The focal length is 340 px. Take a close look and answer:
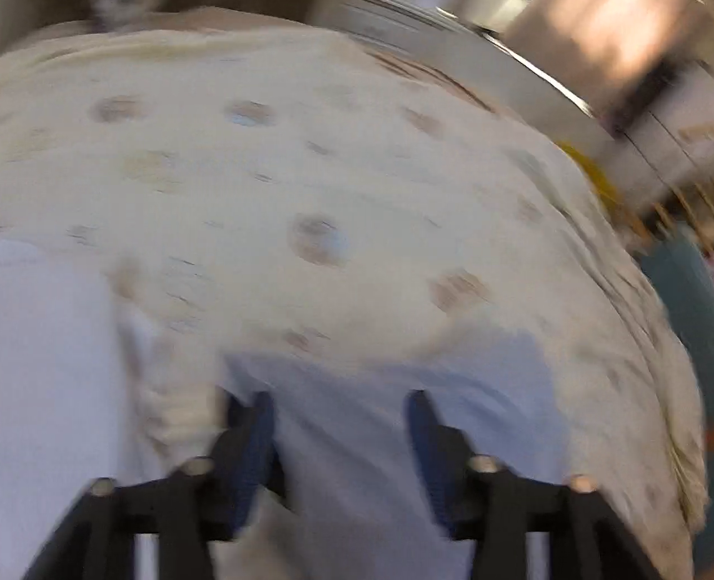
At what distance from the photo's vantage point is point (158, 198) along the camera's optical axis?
0.233 meters

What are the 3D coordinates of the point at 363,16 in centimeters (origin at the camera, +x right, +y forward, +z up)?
(3.6, 90.5, 95.3)

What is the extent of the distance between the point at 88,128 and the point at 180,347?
25.0 cm

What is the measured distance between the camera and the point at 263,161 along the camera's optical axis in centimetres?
29.3

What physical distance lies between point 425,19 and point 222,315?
1615 mm

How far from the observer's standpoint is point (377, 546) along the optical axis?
169 millimetres

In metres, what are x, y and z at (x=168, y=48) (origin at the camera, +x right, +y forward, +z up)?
(-0.239, 0.308, 0.319)

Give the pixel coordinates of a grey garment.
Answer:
[373,451]

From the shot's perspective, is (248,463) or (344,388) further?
(344,388)

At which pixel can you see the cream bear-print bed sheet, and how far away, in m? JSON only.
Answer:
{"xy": [284, 169], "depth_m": 0.299}

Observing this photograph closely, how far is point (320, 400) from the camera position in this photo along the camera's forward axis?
0.684ft

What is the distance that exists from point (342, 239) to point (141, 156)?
0.652 feet

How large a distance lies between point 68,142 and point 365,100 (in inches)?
14.11

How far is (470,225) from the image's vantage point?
392 millimetres

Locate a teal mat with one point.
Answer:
[701,340]

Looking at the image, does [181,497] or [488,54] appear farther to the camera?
[488,54]

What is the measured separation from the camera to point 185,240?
0.749 feet

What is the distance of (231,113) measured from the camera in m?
0.303

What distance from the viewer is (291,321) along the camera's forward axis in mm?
236
